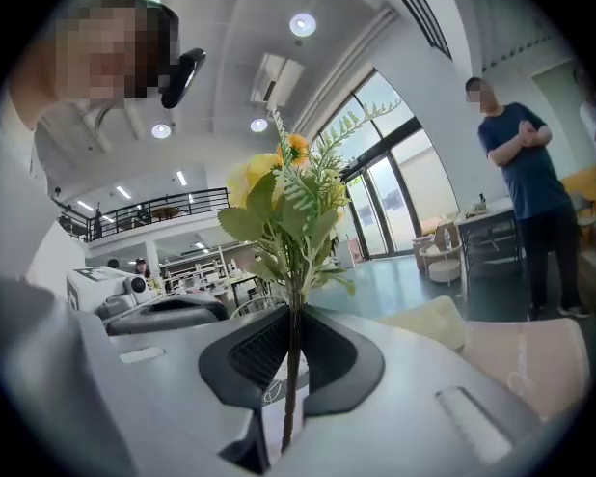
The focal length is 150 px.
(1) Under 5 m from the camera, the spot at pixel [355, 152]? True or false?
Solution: true
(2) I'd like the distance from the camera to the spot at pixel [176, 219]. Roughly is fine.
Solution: ~3.5 m
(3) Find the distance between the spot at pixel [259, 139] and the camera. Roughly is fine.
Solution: ~5.3 m
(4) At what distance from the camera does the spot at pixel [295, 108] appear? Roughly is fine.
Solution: ~3.8 m
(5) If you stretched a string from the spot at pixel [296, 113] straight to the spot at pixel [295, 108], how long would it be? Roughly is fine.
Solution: ~0.2 m
